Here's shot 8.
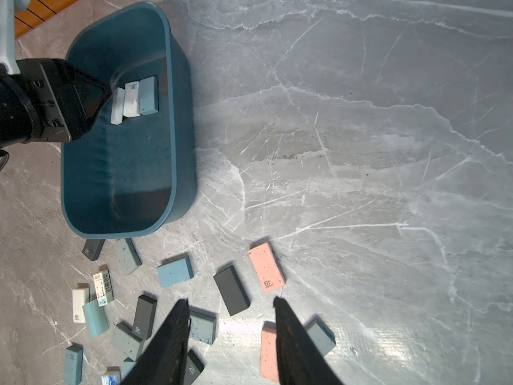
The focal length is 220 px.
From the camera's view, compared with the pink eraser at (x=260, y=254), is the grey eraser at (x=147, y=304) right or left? left
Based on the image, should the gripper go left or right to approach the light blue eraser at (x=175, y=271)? left
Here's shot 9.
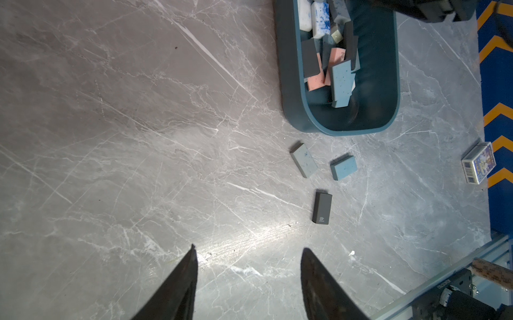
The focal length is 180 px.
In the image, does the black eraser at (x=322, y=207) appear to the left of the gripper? no
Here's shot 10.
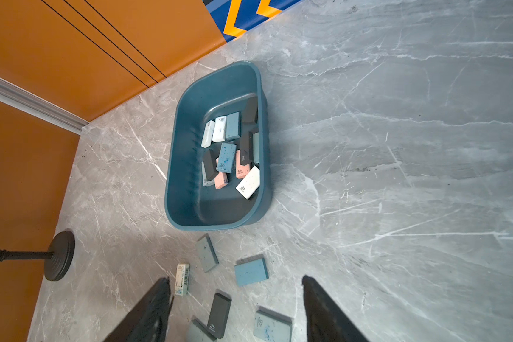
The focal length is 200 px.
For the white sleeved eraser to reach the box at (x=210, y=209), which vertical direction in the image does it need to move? up
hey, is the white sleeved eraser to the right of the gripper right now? no
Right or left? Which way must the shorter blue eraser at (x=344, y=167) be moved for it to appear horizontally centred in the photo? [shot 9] left
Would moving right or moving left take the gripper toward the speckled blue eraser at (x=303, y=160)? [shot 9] right
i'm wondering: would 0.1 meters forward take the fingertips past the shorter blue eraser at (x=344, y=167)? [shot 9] no
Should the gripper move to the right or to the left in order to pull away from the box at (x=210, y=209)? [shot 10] right
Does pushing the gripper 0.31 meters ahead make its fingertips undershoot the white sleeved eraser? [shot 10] no
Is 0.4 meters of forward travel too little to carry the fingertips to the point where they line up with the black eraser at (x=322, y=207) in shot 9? no
